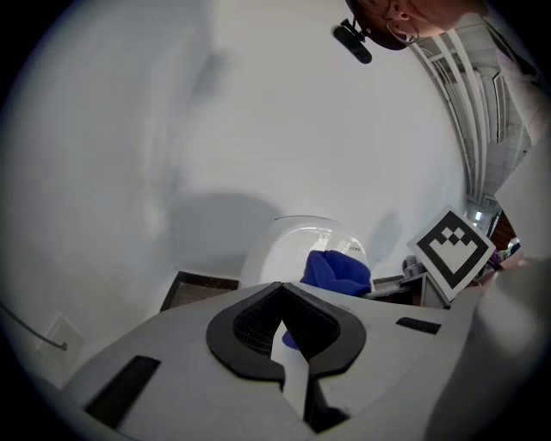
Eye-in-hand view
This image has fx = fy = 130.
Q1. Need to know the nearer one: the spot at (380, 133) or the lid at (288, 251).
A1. The lid at (288, 251), it seems.

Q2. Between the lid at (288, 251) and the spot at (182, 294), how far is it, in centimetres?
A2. approx 71.3 cm

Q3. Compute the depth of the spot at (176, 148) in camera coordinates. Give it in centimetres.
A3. 41.5 cm from the camera.

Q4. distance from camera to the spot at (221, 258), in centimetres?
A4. The camera is 64.4 cm from the spot at (221, 258).

